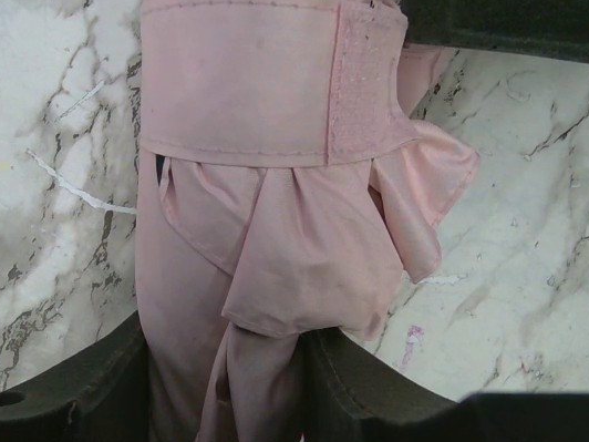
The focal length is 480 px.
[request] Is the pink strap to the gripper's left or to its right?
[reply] right
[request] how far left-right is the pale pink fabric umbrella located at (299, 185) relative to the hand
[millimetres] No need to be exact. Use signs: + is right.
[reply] +16
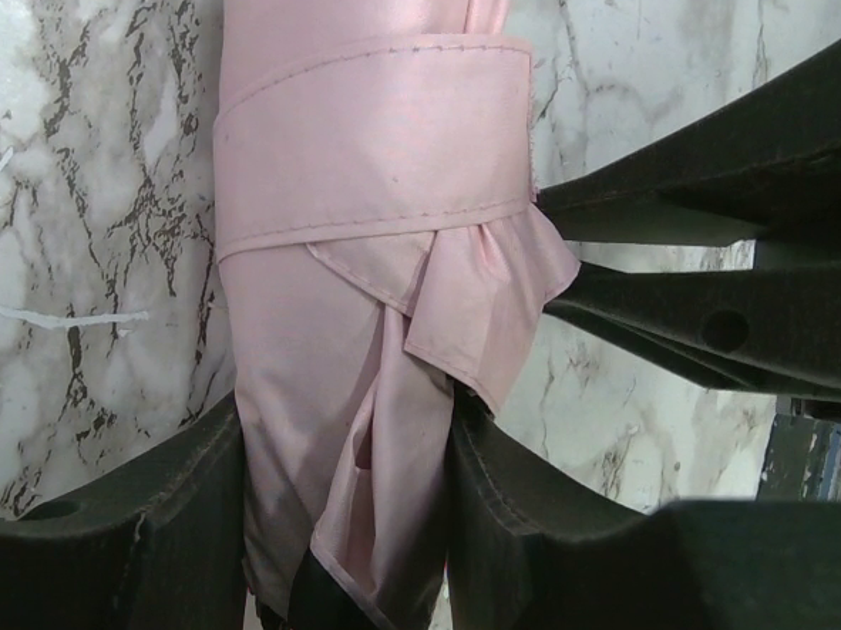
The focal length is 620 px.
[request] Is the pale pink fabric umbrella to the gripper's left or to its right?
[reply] right
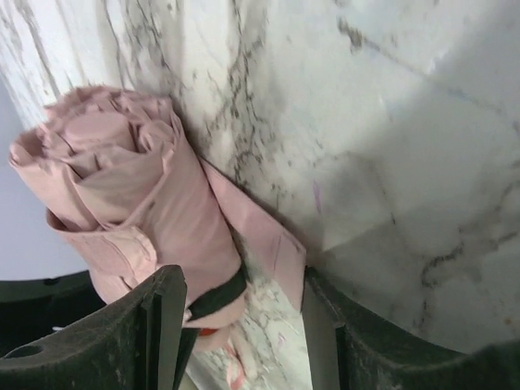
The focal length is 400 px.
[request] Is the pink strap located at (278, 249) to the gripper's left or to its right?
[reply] right
